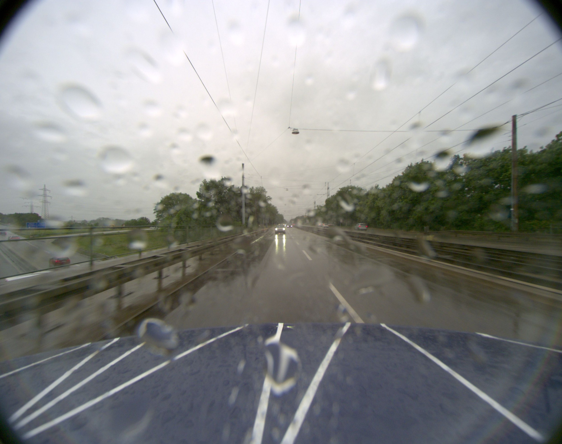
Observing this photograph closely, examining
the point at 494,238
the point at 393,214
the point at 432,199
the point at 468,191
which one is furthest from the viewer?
the point at 393,214

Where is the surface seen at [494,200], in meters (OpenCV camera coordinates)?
(23.41, -2.58, 21.77)

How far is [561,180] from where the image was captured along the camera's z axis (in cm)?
1793

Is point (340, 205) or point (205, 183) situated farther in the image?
point (340, 205)

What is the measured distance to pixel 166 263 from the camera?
5073 mm

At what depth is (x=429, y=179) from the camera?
35.1 meters

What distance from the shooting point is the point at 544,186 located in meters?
18.1

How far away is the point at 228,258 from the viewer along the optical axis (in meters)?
8.93

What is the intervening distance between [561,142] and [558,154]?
70.9 inches

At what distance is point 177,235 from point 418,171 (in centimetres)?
4132

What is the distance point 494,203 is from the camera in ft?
71.9

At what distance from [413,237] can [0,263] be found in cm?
2162

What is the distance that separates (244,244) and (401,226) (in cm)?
3484

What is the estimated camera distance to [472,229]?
23.8 m

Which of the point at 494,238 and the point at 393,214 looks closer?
the point at 494,238

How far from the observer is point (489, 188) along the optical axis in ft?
88.4

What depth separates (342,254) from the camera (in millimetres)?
9260

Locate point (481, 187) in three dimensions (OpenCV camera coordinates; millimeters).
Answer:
(24672, -4471, 24375)

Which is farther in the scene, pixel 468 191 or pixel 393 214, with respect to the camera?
pixel 393 214

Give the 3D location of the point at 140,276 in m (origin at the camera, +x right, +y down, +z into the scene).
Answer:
(-3.05, 1.14, 4.26)

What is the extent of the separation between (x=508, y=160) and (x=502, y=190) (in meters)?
4.82

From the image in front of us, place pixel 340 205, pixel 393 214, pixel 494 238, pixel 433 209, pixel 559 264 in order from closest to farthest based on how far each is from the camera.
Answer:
pixel 559 264
pixel 494 238
pixel 433 209
pixel 393 214
pixel 340 205

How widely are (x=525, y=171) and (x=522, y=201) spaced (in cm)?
303
